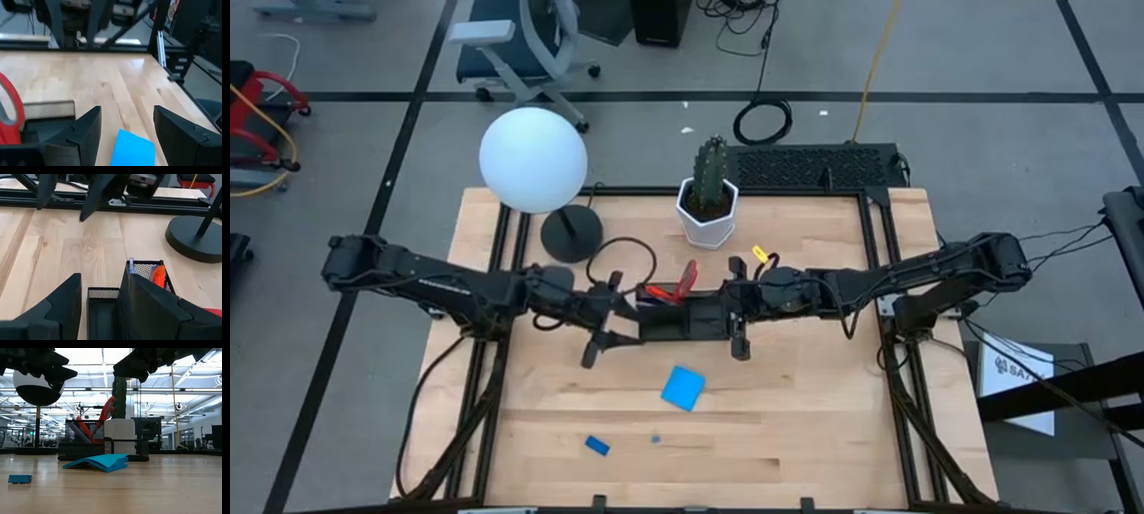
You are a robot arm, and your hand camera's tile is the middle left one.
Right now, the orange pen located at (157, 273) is 16.0cm from the gripper tips.
